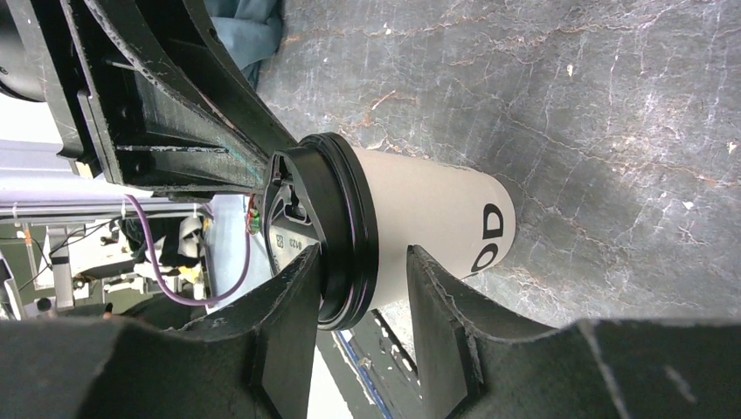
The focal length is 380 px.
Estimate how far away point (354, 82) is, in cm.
34.6
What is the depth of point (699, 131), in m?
0.14
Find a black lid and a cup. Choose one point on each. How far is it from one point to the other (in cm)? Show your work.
Black lid: pixel (317, 205), depth ~ 14.0 cm
Cup: pixel (361, 201), depth ~ 14.0 cm
Gap in the image plane ~ 1.6 cm
Depth gap = 14.0 - 14.0 = 0.0 cm
Straight-line distance = sqrt(gap in the image plane**2 + depth gap**2) = sqrt(1.6**2 + 0.0**2) = 1.6 cm
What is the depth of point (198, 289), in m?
1.02
